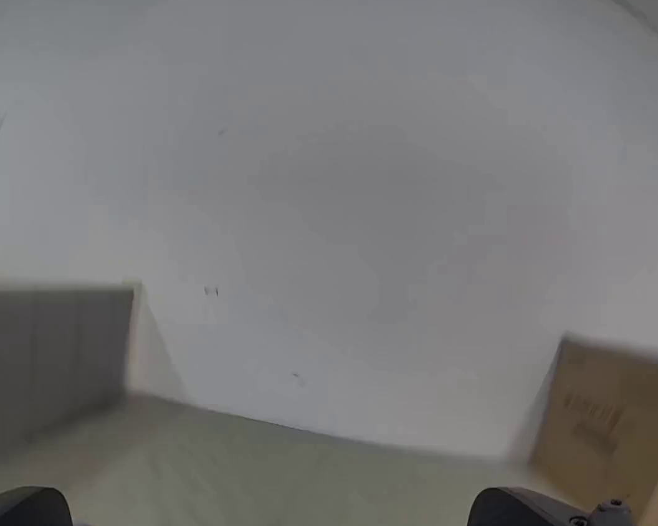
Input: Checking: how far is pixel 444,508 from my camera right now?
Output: Approximately 26.6 inches.
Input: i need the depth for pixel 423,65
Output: Somewhere near 46.7 inches.
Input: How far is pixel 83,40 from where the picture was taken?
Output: Somewhere near 46.5 inches.
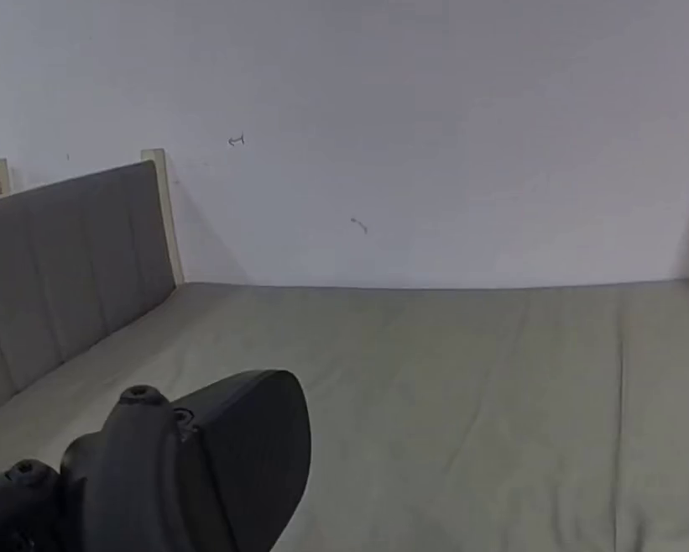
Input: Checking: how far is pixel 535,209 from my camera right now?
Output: Approximately 41.5 inches.
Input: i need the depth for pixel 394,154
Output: Somewhere near 44.1 inches.
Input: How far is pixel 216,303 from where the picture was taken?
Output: Somewhere near 49.8 inches.
